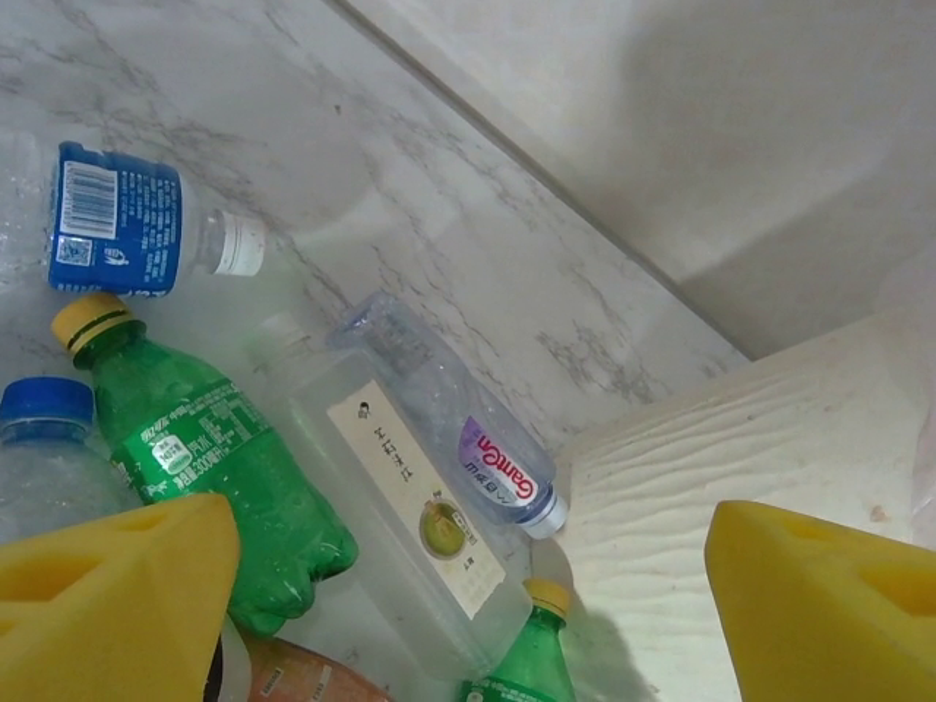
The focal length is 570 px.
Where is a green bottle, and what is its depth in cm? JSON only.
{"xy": [180, 427], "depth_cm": 22.3}
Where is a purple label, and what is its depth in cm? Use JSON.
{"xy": [499, 476], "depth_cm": 33.0}
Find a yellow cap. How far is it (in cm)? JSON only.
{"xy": [92, 313], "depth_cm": 24.0}
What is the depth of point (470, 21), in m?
0.474
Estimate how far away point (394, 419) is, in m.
0.287
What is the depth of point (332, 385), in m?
0.274
